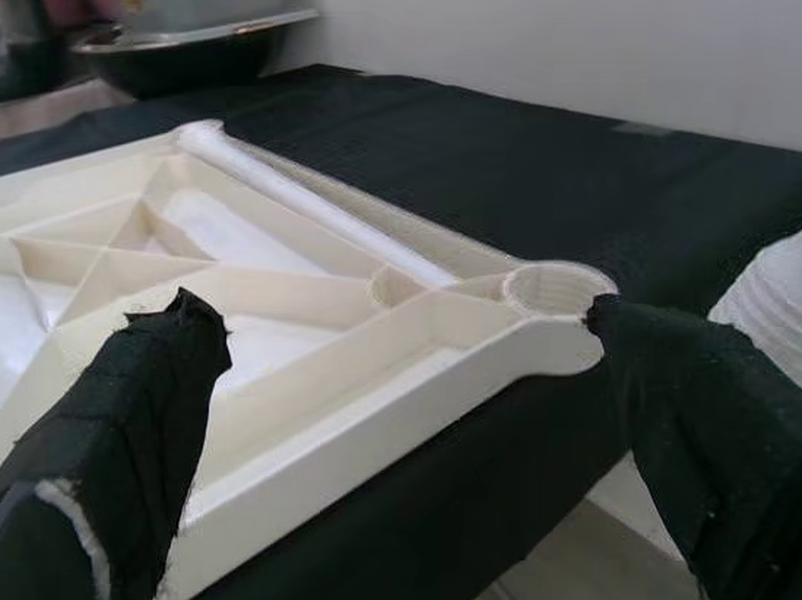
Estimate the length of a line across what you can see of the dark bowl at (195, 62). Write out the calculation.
Real size: about 29.0 cm
Edge pixels: (89, 64), (266, 62)
Size in pixels = sqrt((266 - 89)^2 + (64 - 62)^2) = 177 px
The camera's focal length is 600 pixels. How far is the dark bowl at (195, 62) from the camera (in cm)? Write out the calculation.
Distance from the camera = focal length * real size / size in pixels = 600 * 29.0 / 177 = 98.3 cm
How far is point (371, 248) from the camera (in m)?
0.388
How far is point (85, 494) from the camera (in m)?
0.060
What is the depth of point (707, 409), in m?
0.072
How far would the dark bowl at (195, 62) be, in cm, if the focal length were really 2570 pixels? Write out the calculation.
Distance from the camera = focal length * real size / size in pixels = 2570 * 29.0 / 177 = 421.1 cm
